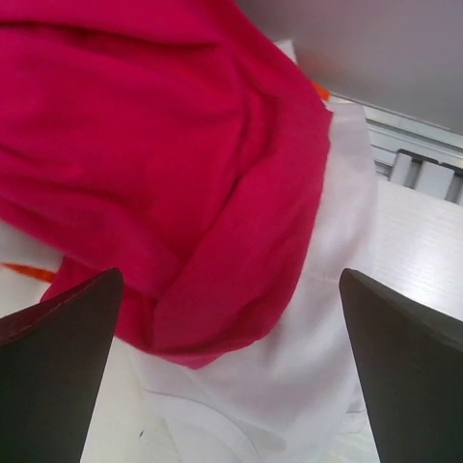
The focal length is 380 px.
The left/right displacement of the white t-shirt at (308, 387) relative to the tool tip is 5 cm right.
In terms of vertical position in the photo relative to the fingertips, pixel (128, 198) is further up.
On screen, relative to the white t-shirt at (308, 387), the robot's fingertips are higher.
